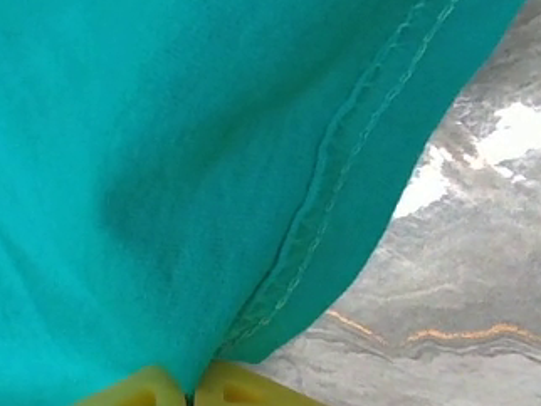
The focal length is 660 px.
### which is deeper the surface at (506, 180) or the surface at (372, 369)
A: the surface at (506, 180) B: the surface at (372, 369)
B

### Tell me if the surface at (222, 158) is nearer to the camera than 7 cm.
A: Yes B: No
B

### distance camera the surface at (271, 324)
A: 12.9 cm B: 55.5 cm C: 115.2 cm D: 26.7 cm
A

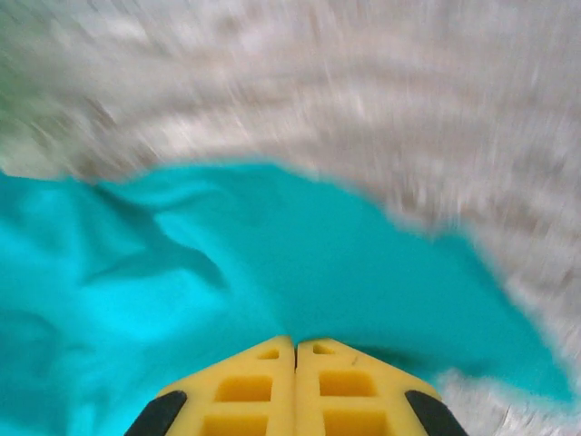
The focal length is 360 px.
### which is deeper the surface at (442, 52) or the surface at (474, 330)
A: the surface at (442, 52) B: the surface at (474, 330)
A

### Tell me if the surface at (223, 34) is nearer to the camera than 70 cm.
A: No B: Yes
B

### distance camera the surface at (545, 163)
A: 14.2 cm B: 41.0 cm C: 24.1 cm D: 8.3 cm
C

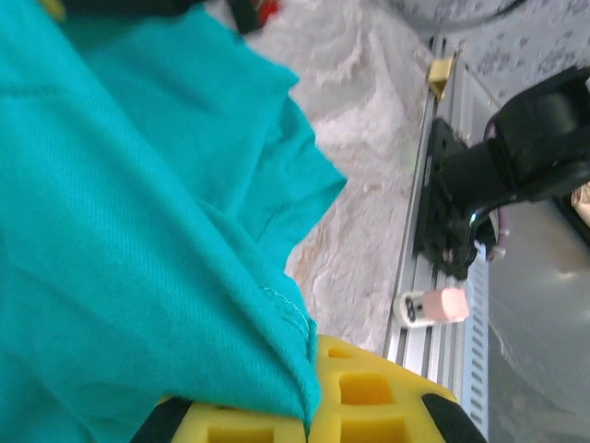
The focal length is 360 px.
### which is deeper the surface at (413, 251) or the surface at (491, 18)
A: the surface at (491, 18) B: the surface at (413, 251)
A

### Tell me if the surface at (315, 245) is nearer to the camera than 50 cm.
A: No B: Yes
B

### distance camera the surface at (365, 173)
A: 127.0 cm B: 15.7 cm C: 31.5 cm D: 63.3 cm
C

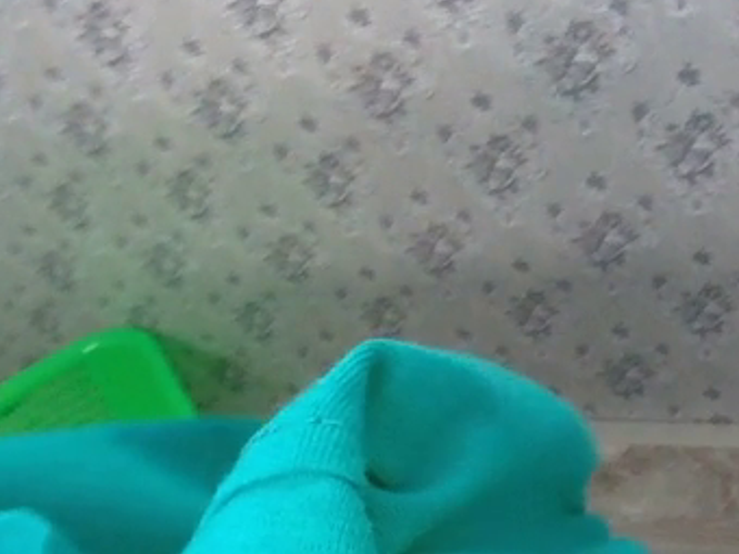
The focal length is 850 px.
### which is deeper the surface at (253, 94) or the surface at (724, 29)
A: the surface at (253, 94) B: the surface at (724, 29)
A

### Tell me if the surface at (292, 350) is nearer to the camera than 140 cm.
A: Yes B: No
A

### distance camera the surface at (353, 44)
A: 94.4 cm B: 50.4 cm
B

